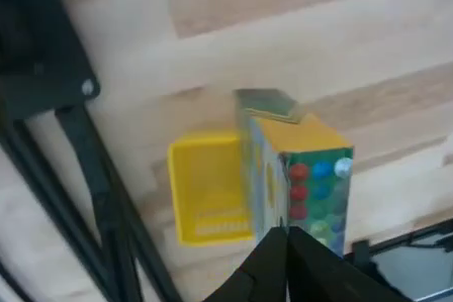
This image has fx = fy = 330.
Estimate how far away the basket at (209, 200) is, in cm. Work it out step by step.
True size ≈ 12.0 cm
Edges: (201, 133), (215, 243)
Apparent size = sqrt((215 - 201)^2 + (243 - 133)^2) = 111 px
Distance from the camera = focal length * true size / apparent size = 330 * 12.0 / 111 = 35.7 cm
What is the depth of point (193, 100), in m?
0.314
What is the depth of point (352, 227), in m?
0.441
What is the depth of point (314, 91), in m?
0.336
